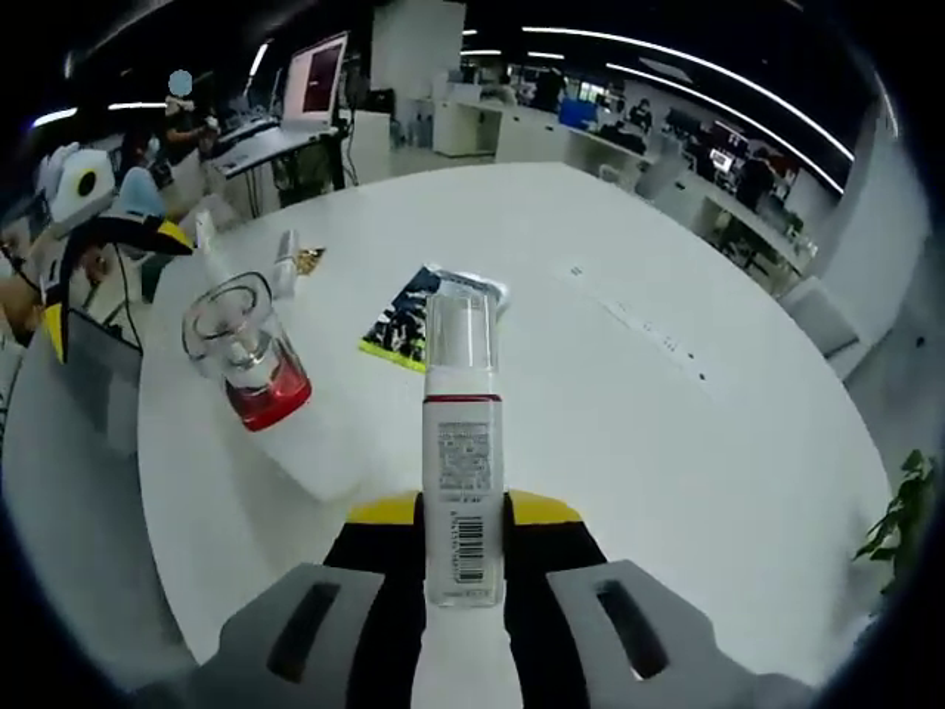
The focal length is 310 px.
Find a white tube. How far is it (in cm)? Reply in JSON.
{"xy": [461, 488], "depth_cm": 9.9}
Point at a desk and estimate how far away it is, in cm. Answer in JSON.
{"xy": [620, 401], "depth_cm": 28.1}
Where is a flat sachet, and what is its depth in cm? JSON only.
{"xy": [400, 319], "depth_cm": 32.3}
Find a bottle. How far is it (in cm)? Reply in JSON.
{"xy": [247, 355], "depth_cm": 9.2}
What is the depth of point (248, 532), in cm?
16.6
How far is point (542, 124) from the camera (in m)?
1.997
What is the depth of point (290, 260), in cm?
34.3
